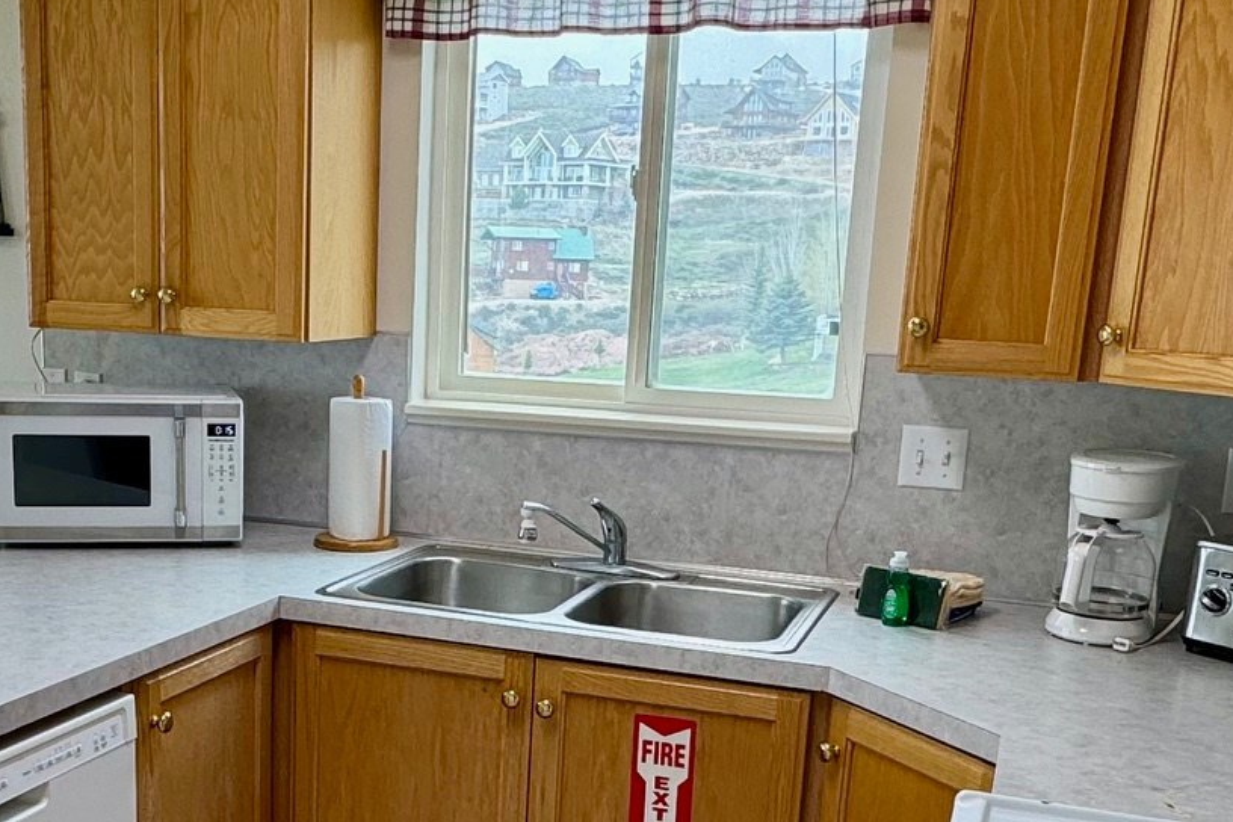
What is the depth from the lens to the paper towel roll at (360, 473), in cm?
286.1
